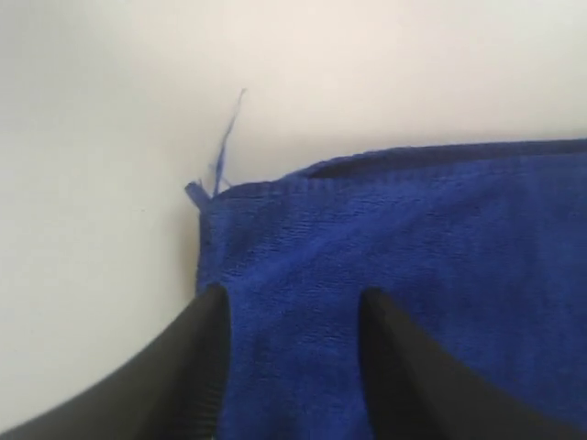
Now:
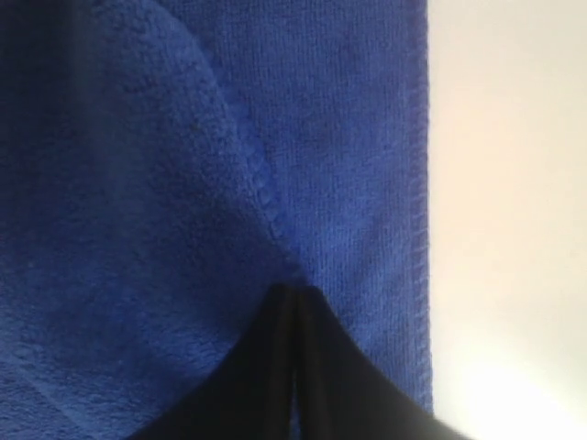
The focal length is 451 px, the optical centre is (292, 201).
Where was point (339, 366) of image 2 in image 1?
on the gripper
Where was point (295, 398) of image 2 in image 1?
on the gripper
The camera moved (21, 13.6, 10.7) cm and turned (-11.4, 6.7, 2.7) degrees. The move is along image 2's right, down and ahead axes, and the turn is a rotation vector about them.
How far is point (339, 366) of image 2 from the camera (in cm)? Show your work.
In image 1: it moves with the camera, so can't triangulate
Depth by eye: about 7.9 cm
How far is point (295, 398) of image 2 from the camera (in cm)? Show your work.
In image 1: it moves with the camera, so can't triangulate
Depth by eye: about 10.4 cm
